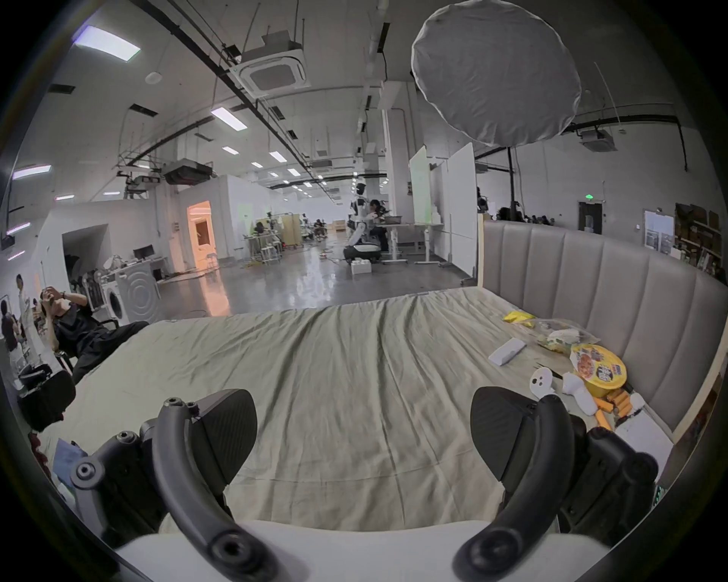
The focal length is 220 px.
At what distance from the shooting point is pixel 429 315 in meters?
0.81

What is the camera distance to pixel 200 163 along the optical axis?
449.8 cm

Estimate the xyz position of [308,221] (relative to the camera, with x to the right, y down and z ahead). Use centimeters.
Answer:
(-185.5, -232.9, 674.2)

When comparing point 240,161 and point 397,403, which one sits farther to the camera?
point 240,161

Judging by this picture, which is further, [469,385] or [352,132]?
[352,132]

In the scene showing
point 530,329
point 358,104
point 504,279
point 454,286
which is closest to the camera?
point 530,329

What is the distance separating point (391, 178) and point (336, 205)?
220.6 centimetres

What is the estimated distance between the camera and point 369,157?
6.10m

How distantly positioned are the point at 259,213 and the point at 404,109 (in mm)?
5563

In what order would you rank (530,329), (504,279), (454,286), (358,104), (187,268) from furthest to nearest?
(187,268)
(358,104)
(454,286)
(504,279)
(530,329)

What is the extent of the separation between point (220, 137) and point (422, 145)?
19.954 feet

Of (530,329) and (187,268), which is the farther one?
(187,268)

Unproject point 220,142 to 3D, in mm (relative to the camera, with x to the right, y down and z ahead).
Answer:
(-4652, -4809, 4820)

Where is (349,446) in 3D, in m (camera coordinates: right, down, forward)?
(-0.028, 0.284, 0.329)

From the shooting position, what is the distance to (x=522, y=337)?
57.1 centimetres

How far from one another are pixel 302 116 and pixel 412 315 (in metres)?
7.10

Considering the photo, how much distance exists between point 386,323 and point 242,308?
2.45 metres

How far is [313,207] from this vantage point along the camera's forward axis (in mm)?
6627

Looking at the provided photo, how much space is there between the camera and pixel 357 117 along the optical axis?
208.63 inches

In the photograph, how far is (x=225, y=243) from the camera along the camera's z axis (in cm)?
572.0

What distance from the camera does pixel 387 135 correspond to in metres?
4.79

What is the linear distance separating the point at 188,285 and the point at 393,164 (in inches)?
236.80

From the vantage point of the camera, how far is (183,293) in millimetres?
3530
